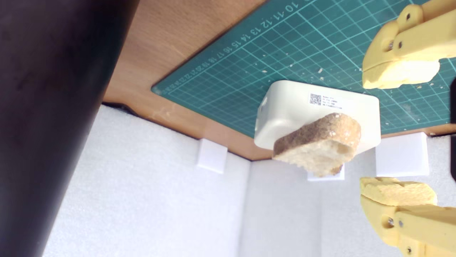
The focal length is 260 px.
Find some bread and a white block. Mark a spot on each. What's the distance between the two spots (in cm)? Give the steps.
Bread: pixel (320, 145), depth ≈ 30.1 cm
White block: pixel (401, 150), depth ≈ 43.4 cm
Gap in the image plane ≈ 18.1 cm
Depth gap = 43.4 − 30.1 = 13.3 cm
Straight-line distance = √(gap in the image plane² + depth gap²) = √(18.1² + 13.3²) = 22.5 cm
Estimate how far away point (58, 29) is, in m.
0.126
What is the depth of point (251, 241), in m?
0.650
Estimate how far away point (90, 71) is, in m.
0.143
